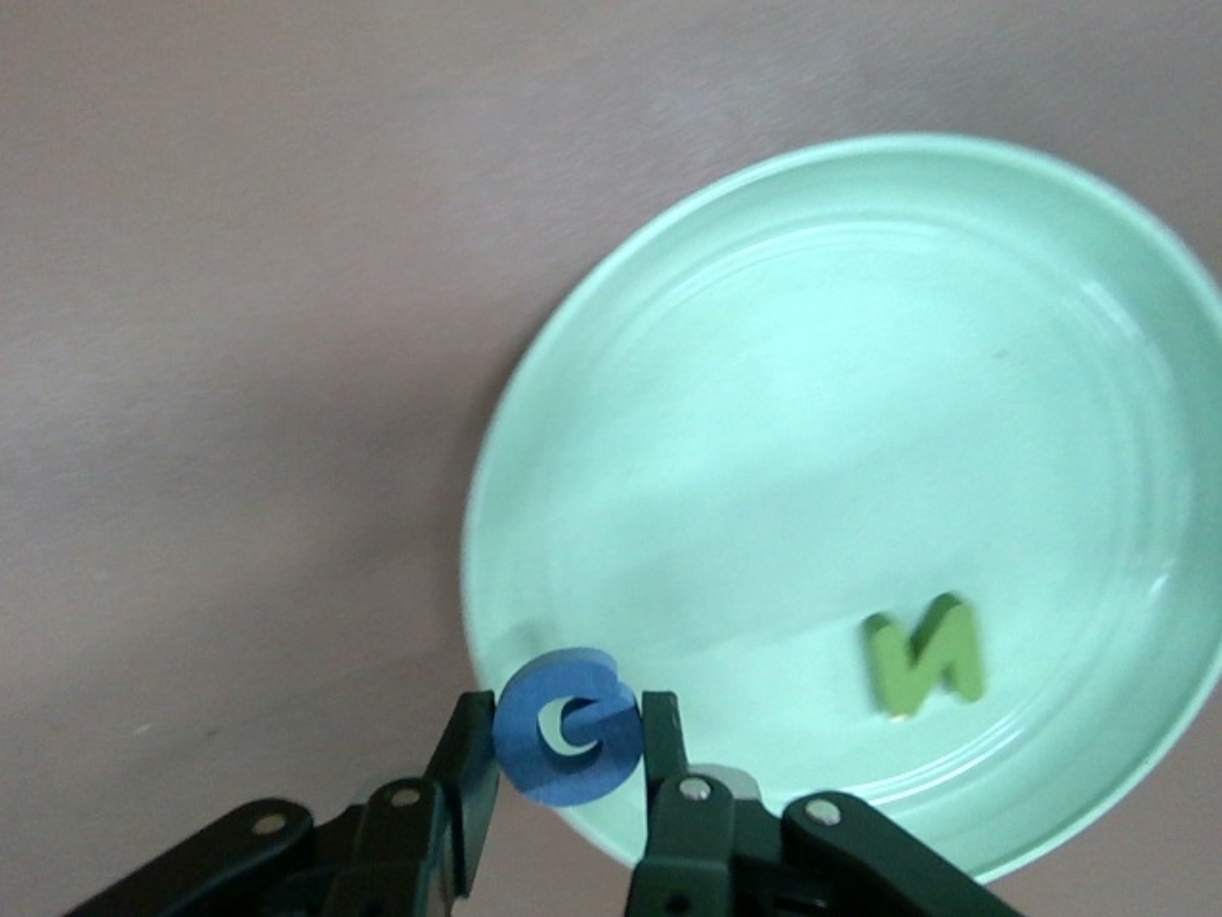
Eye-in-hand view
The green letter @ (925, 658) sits twenty centimetres from the camera.
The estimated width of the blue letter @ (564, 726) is three centimetres.
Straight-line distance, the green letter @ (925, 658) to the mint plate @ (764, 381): nine centimetres.
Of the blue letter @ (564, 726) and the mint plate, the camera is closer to the blue letter.
